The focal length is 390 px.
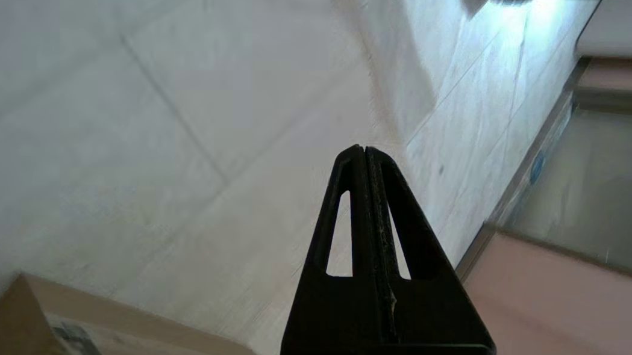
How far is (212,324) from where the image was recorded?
0.537m

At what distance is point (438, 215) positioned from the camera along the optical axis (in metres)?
0.901

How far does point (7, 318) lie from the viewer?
33.4cm

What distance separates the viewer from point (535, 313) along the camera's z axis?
902 mm

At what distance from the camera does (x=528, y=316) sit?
0.902m

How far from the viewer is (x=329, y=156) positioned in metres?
0.610

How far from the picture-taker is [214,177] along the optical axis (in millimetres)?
466

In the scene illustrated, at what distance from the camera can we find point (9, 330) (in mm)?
324

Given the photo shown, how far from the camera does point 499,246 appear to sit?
1.031m
